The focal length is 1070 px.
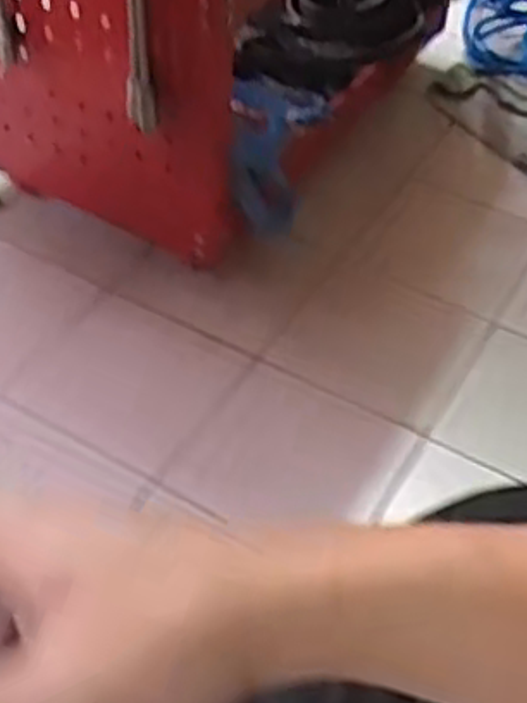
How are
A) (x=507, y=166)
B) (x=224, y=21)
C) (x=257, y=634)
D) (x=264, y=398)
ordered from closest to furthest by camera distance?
(x=257, y=634)
(x=224, y=21)
(x=264, y=398)
(x=507, y=166)

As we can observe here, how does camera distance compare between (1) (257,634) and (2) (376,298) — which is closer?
(1) (257,634)

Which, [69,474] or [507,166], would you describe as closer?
[69,474]

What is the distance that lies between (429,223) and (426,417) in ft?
1.073

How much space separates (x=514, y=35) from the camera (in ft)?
5.833

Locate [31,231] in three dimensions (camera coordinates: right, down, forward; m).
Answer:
(-0.292, -0.150, 1.337)

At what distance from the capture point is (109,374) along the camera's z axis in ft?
3.920

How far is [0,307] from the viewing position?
1267mm

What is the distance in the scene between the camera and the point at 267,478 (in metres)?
1.124

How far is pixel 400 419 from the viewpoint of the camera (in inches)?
46.31

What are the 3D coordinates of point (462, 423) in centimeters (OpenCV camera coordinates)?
(21.1, 7.4, 117.1)

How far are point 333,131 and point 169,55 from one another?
0.394 m

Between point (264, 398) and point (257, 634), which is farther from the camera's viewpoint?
point (264, 398)

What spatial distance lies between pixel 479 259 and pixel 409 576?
1.110 m

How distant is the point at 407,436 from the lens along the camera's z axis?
1158mm

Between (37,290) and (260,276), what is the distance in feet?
0.886

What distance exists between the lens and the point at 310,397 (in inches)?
46.61

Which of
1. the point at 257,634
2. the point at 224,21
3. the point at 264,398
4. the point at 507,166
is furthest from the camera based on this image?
the point at 507,166

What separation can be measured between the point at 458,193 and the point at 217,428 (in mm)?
535

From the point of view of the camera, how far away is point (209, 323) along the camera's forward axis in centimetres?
125.0

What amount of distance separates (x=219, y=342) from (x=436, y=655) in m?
0.942

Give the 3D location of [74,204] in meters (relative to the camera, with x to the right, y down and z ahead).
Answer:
(-0.234, -0.182, 1.312)

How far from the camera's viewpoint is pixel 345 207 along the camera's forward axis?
1.337m
